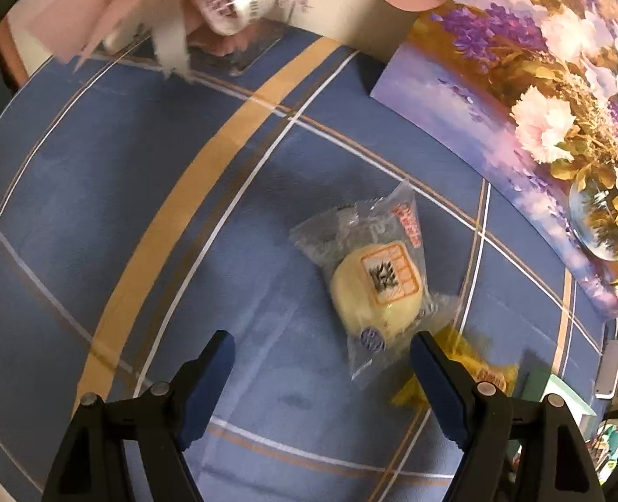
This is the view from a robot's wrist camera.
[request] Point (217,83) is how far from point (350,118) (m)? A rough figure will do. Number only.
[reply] 0.13
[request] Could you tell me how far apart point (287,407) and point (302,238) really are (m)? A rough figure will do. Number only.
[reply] 0.11
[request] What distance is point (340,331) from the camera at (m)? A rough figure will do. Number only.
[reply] 0.17
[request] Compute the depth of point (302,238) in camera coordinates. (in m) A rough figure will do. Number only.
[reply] 0.17
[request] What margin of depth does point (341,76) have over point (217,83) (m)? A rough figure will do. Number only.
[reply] 0.03
